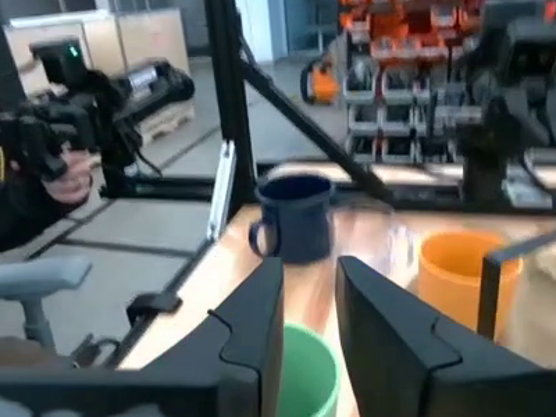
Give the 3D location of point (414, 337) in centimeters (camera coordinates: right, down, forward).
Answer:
(2.0, 1.9, 6.8)

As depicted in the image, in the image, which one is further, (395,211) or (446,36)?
(446,36)

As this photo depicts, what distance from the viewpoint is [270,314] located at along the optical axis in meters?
0.075

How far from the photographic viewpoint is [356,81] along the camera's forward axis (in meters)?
2.170

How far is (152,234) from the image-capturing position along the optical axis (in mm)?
2487

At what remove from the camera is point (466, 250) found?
1.298 feet

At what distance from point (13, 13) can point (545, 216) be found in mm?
5036

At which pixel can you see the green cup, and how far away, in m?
(303, 371), 0.280 m

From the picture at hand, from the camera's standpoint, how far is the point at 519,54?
434mm

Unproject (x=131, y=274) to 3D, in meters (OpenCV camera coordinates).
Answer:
(-0.698, 0.313, 2.128)

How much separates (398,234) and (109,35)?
364.2 cm

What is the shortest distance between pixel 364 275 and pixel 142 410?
0.210 ft

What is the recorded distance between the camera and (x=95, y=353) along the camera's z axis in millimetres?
420

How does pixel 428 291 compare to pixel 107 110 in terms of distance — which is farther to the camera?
pixel 107 110

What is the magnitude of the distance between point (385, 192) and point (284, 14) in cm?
508.5

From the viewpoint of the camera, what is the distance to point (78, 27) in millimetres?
3431

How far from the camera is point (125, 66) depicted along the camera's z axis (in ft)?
12.236

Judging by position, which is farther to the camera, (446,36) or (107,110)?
(446,36)
